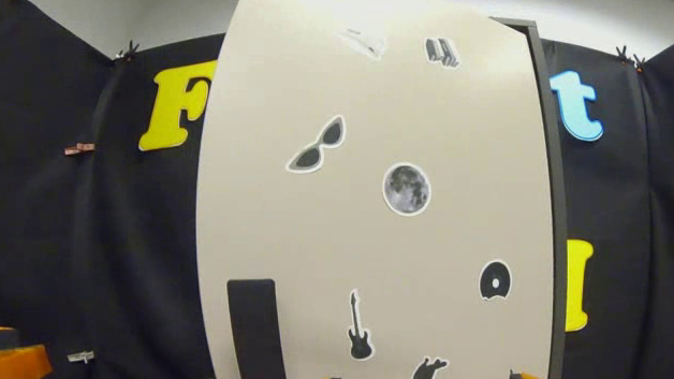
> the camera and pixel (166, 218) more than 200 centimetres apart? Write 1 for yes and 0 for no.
0
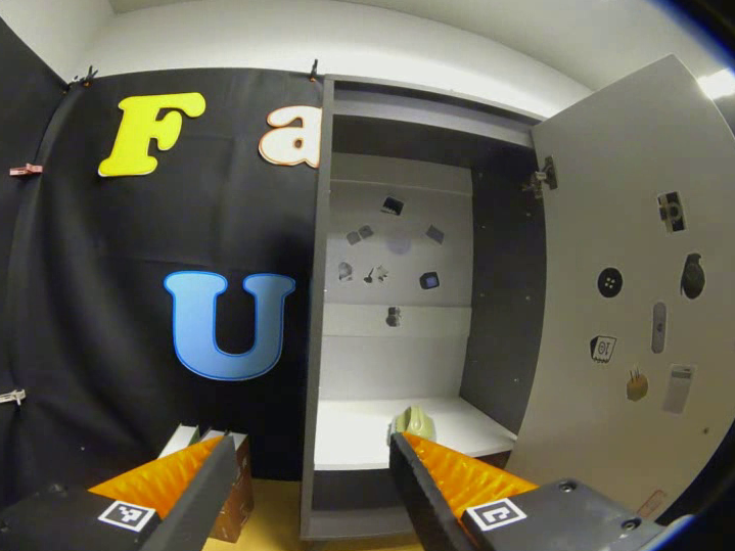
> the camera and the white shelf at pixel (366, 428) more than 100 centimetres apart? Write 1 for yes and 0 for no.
0
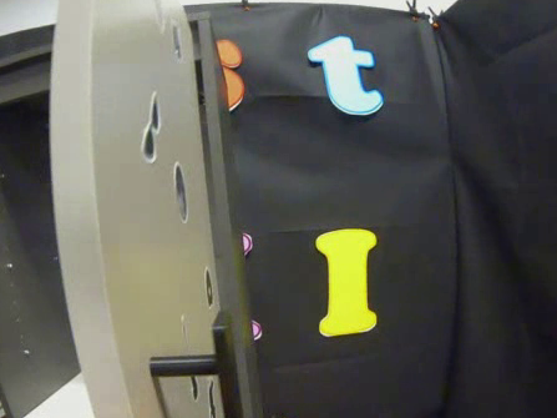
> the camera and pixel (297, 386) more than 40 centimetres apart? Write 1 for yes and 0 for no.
1
